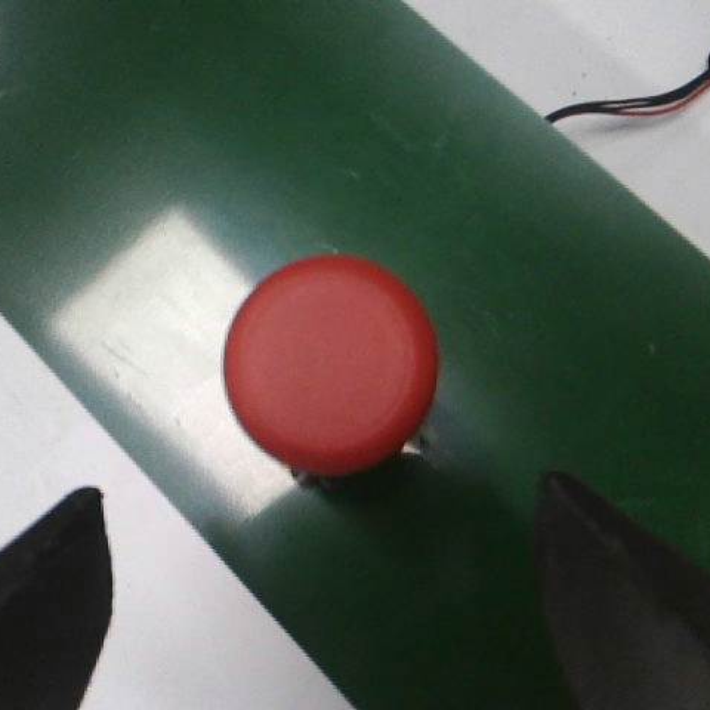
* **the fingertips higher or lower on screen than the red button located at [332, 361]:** lower
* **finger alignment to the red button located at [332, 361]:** left 1 millimetre, up 26 millimetres
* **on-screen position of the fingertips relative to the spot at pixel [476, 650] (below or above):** above
